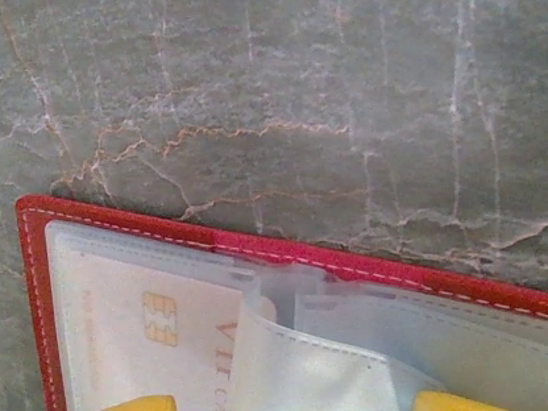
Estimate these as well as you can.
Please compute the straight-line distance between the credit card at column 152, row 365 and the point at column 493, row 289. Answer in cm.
I'd say 8.0 cm.

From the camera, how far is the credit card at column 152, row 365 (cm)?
Its depth is about 12.2 cm.

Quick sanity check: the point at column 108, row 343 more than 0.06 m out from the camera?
Yes

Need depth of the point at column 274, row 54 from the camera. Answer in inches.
The camera is 3.6 in from the point at column 274, row 54.

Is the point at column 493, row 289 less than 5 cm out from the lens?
No

